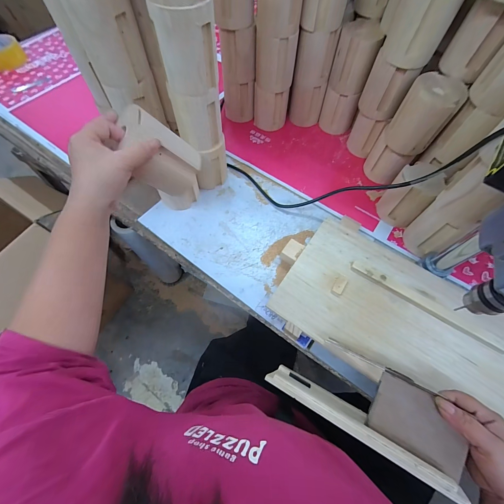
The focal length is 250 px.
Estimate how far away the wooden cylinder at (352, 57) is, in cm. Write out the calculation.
Edge pixels: (366, 19), (346, 95)
Real size ≈ 15.9 cm
Apparent size = √((366 − 346)² + (95 − 19)²) = 79 px
Distance from the camera = focal length × real size / apparent size = 250 × 15.9 / 79 = 50.3 cm
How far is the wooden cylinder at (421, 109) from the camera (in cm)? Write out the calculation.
Edge pixels: (452, 77), (392, 151)
Real size ≈ 16.2 cm
Apparent size = √((452 − 392)² + (151 − 77)²) = 95 px
Distance from the camera = focal length × real size / apparent size = 250 × 16.2 / 95 = 42.6 cm
